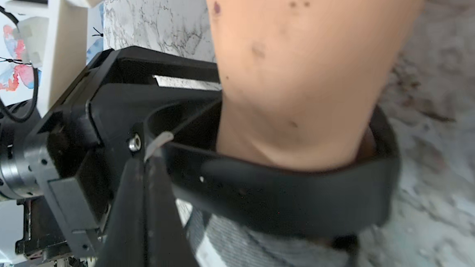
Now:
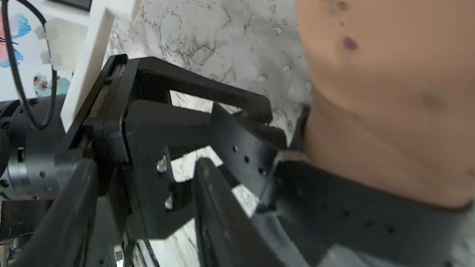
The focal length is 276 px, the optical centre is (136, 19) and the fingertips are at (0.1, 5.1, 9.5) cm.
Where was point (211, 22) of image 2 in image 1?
[195, 8]
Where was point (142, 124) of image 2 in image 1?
[108, 104]
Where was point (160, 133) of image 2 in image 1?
[128, 111]
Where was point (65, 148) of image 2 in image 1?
[34, 133]
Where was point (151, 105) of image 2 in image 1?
[123, 87]
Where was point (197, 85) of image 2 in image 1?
[175, 65]
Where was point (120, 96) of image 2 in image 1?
[93, 83]
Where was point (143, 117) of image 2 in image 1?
[110, 98]
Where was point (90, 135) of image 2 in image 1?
[62, 122]
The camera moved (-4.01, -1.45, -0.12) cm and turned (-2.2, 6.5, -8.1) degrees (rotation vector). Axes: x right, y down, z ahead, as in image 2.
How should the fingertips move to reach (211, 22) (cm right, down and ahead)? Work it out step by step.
Match in image 1: (195, 8)
Lens distortion: small
With the camera's turn undone = (195, 8) rotated by (2.2, -6.5, 8.1) degrees = (165, 4)
Disparity in x = 165 − 211 = -46 px
Pixels from centre = 165 − 136 = 29 px
Depth = (focal length × move right − pixels from centre × move ahead) ÷ disparity = (276 × (-4.01) − 29 × (-0.12)) ÷ (-46) = (-1106.76 − (-3.48)) ÷ (-46) = -1103.28 ÷ (-46) = 24.0 cm
Right of the camera = (x − centre x) × depth ÷ focal length = (211 − 136) × 24.0 ÷ 276 = 6.5 cm
Down from the camera = (y − centre y) × depth ÷ focal length = (22 − 19) × 24.0 ÷ 276 = 0.3 cm
From the fingertips = (right, down, depth) − fingertips = (6.5, 0.3, 24.0) − (0.1, 5.1, 9.5) = (6.4, -4.8, 14.5) cm
Between the fingers? no
